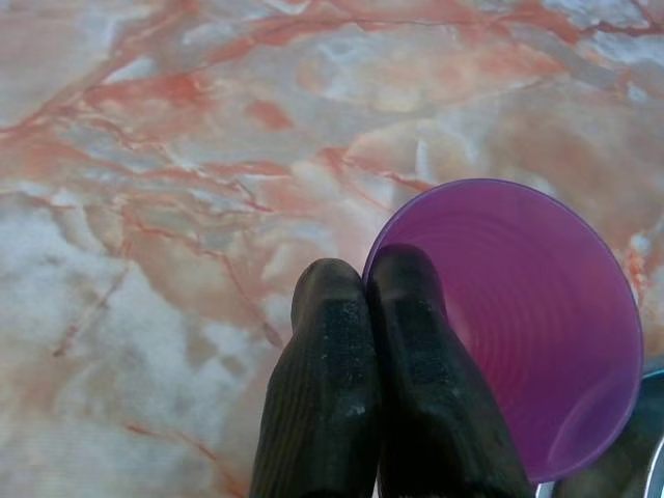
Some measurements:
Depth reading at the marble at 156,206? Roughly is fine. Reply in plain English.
The camera is 8 in from the marble at 156,206.
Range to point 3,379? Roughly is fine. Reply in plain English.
Its depth is about 6 in.
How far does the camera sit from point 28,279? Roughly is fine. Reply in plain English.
Depth: 7 in.
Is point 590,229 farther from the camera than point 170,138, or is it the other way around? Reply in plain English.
The more distant is point 170,138.
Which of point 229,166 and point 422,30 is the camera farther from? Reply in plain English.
point 422,30
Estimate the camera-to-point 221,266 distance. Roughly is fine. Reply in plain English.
Point 221,266 sits about 8 in away.
